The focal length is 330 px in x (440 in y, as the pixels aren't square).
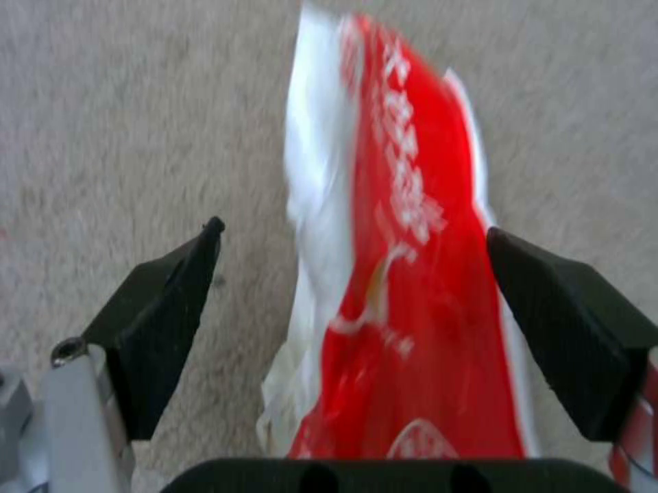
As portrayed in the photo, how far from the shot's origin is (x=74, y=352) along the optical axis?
0.07 m

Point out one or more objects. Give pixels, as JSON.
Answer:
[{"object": "wrapper", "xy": [404, 274]}]

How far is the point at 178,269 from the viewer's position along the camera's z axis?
9.5 centimetres

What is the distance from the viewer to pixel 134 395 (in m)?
0.08

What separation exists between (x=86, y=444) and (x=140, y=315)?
0.03 meters

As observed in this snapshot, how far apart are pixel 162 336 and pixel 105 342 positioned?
0.02 metres

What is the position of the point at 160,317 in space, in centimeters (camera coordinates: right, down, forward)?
(-4.3, 1.3, 8.5)

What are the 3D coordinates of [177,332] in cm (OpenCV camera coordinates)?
(-4.3, 1.7, 9.4)

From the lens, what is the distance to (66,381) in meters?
0.06

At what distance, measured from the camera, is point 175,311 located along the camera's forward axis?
0.302 ft

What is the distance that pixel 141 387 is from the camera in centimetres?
7.8

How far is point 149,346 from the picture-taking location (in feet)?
0.27

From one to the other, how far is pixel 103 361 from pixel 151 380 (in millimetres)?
16

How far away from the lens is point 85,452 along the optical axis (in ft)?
0.18
